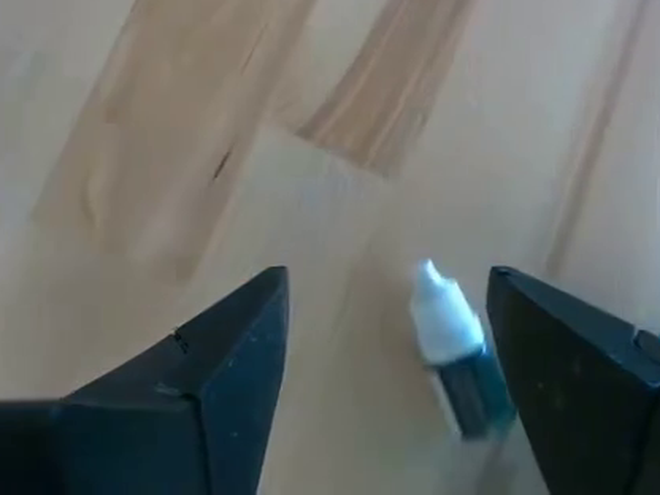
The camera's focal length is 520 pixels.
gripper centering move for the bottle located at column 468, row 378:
1.9 centimeters to the right, then 3.1 centimeters down
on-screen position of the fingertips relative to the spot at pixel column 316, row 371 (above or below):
above
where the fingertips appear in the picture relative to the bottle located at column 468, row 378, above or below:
above
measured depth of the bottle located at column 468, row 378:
13.2 centimeters
